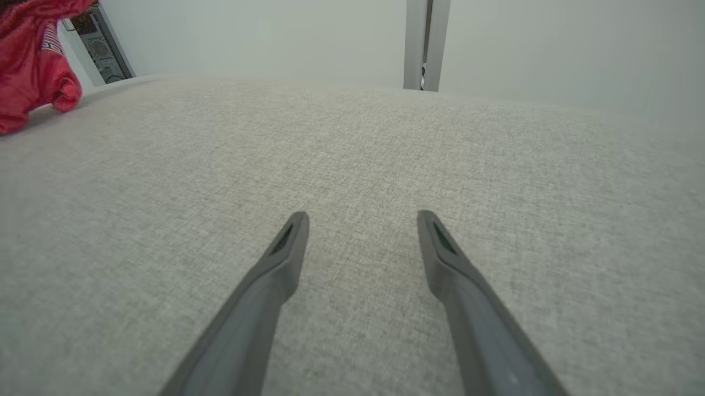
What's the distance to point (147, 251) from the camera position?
Around 122 millimeters.
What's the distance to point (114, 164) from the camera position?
Around 185 millimeters.
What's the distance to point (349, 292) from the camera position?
Around 99 millimeters.
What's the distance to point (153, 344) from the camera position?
Around 92 millimeters.
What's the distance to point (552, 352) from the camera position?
Around 79 millimeters.
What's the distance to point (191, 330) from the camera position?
Around 94 millimeters.
